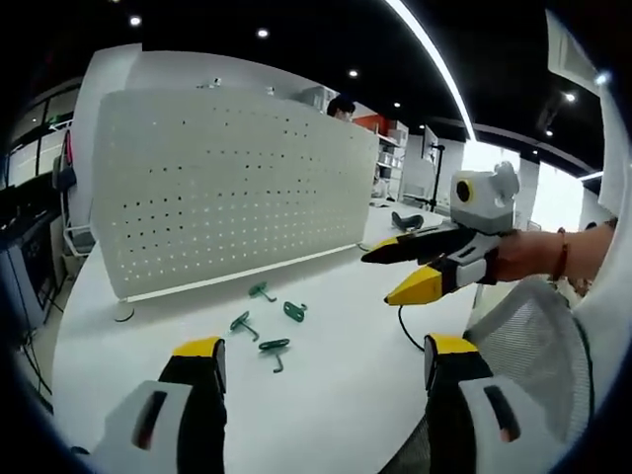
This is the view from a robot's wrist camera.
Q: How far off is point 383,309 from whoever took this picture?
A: ~0.381 m
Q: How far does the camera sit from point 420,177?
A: ~4.756 m
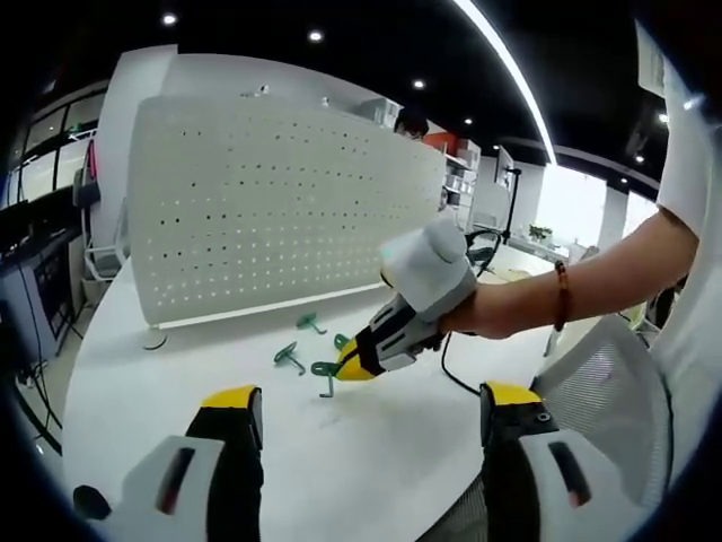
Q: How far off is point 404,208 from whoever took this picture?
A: ~0.562 m
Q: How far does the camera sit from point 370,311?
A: ~0.480 m
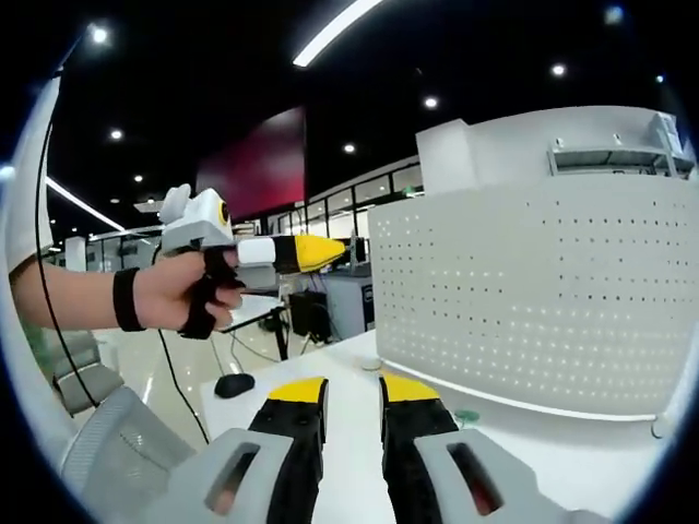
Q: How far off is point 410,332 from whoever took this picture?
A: ~0.465 m
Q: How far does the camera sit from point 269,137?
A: ~0.648 m
